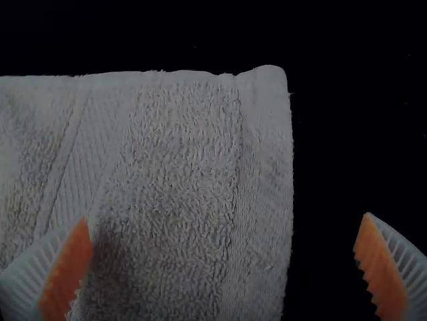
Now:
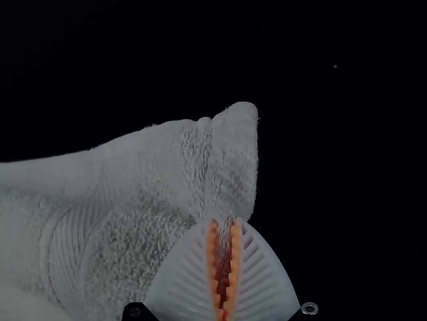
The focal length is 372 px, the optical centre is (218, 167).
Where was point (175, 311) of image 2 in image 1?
moved
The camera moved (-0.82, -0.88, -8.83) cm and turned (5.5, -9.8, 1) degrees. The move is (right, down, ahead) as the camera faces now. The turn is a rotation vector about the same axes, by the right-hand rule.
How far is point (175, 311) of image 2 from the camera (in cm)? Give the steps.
Match in image 1: it moved, so can't triangulate
Estimated depth ≈ 9.2 cm
